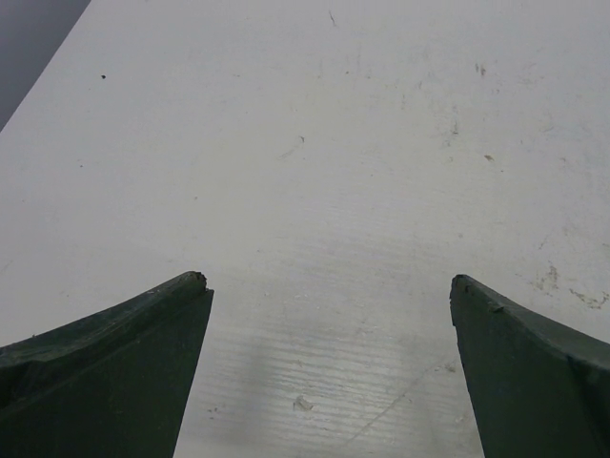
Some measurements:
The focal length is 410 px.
Q1. What distance is point (207, 392) from the camera at in millimetres? Just the number.
A1. 196

Q2. What distance separates point (250, 242) from the camera in millimetres? Just the number.
A2. 231

Q3. Does point (124, 363) fall at a range of less than 40 millimetres from the camera?
A3. Nope.

